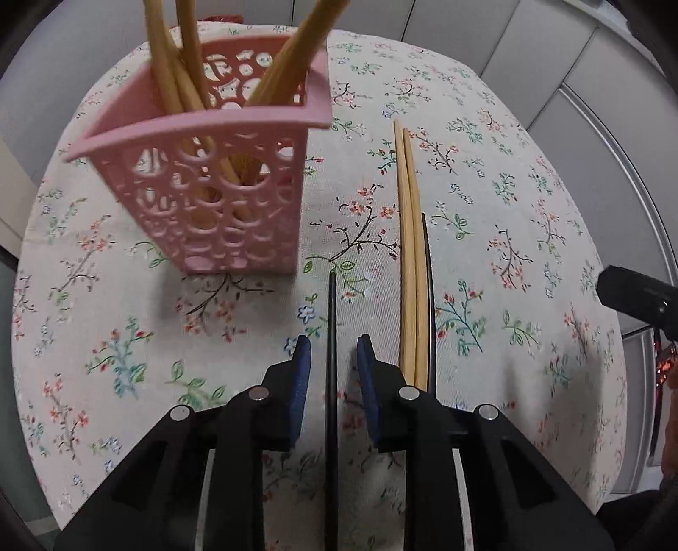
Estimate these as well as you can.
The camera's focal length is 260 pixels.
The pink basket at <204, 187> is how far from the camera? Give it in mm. Roughly 69 millimeters from the viewpoint.
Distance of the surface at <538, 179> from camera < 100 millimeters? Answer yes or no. No.
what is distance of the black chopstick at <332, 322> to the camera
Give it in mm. Roughly 132 millimeters from the viewpoint.
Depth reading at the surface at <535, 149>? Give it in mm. Depth: 244 millimeters.
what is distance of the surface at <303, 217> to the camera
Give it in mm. Somewhere near 152 millimeters.
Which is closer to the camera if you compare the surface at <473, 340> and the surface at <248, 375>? Closer: the surface at <248, 375>
